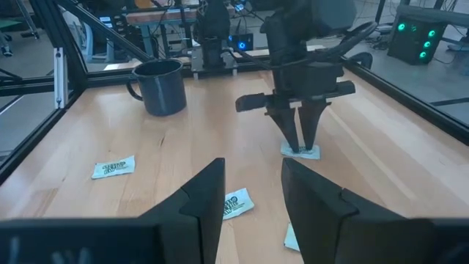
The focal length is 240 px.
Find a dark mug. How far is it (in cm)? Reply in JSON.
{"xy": [170, 88], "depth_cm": 47.7}
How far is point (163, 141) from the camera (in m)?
0.424
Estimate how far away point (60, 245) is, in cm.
3.3
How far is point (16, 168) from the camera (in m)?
0.384
